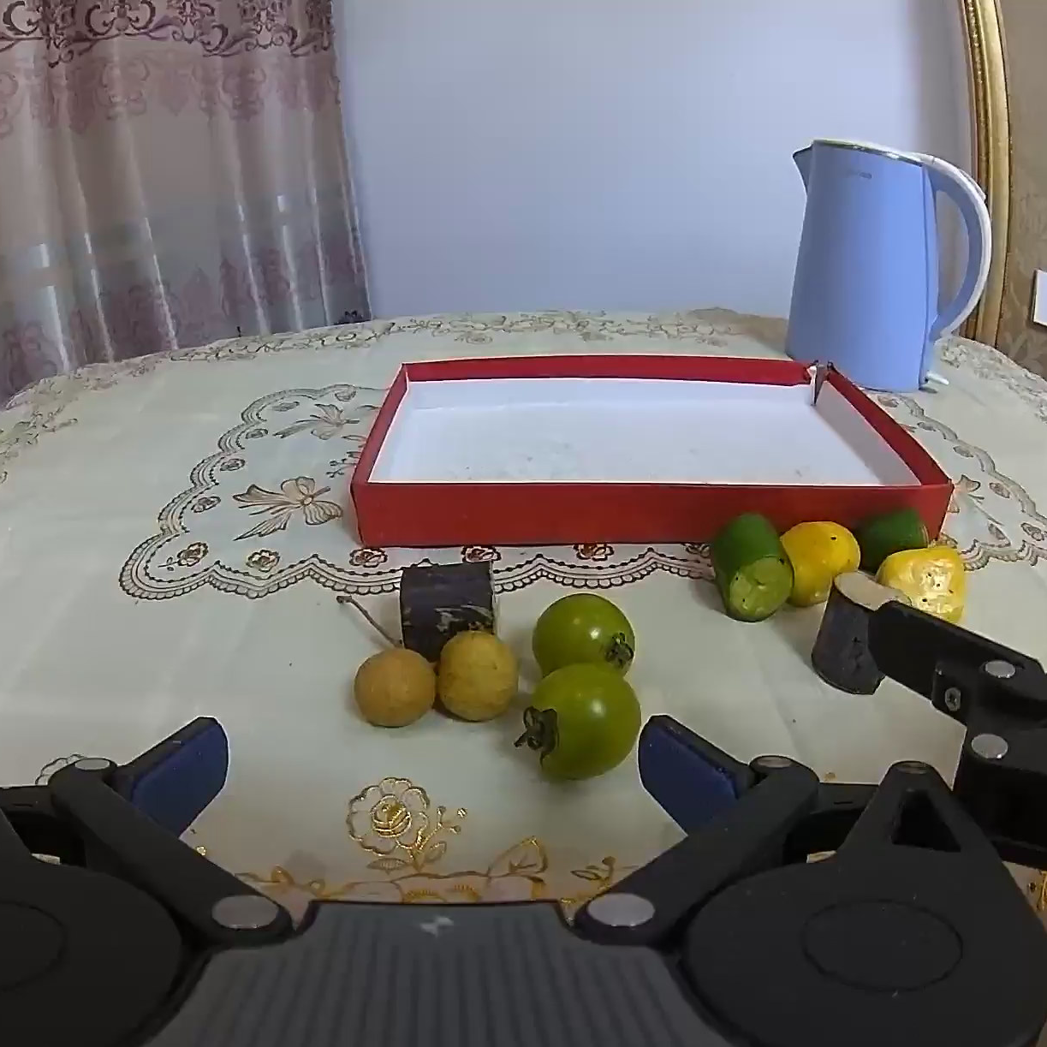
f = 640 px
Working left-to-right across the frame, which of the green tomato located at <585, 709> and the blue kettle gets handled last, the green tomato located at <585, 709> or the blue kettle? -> The blue kettle.
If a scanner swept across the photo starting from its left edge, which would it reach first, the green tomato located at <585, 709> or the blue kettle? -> The green tomato.
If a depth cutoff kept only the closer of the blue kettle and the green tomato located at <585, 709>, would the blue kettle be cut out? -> Yes.
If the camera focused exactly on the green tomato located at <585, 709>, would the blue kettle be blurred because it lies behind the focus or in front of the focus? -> Behind the focus.
